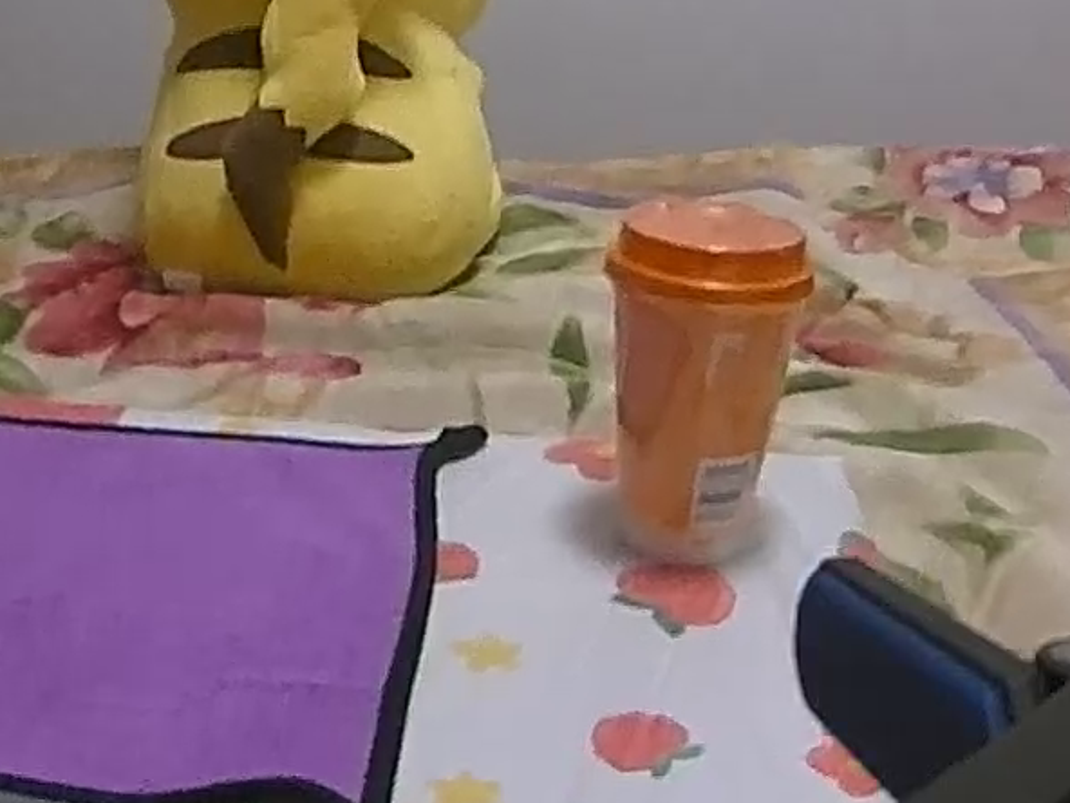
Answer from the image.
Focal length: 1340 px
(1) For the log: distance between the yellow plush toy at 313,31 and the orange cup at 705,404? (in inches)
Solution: My estimate is 15.2 inches.
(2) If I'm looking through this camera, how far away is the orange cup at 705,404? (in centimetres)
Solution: It's about 49.4 centimetres away.
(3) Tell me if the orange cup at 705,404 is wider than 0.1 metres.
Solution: no
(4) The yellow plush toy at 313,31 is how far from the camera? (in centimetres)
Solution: Looks like 79.0 centimetres.
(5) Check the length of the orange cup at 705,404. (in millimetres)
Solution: 145 millimetres end to end.
